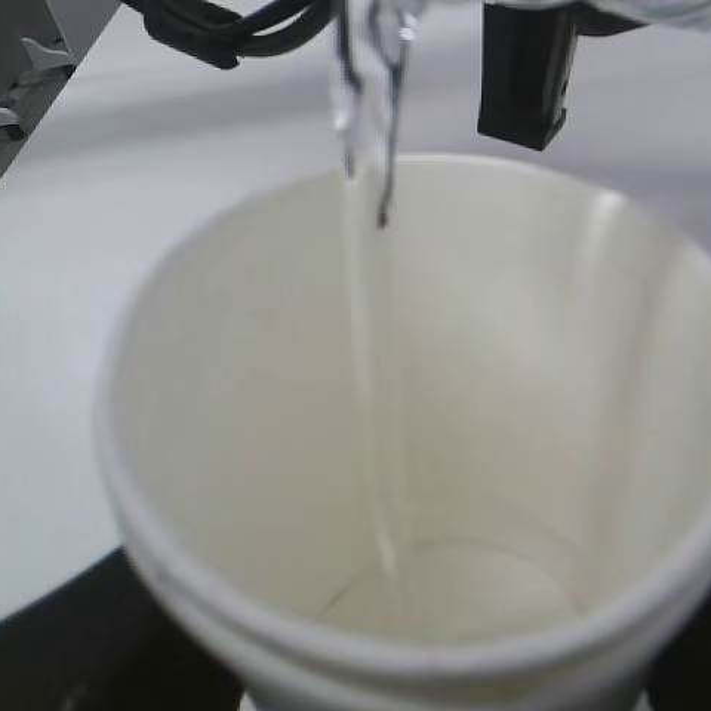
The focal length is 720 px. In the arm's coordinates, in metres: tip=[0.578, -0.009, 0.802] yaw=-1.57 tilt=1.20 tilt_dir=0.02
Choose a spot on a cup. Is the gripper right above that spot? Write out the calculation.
Cup: at (526, 554)
Going straight down, the gripper lands at: (454, 596)
Offset right in the image ~ 0.016 m
Offset up in the image ~ 0.007 m
Image right, in the arm's axes = (cos(yaw), sin(yaw)) = (cos(-1.57), sin(-1.57)) = (0.001, -1.000)
Image up, in the arm's axes = (-sin(yaw), cos(yaw)) = (1.000, 0.001)
Move = offset right * image right + offset up * image up = 0.016 * (0.001, -1.000) + 0.007 * (1.000, 0.001) = (0.007, -0.016) m
Goal = tip + move = (0.578, -0.009) + (0.007, -0.016) = (0.585, -0.025) m
Length of the move = sqrt(0.007**2 + (-0.016)**2) = 0.017 m
Lined up (within 0.02 m)? 0.017 < 0.02, so yes
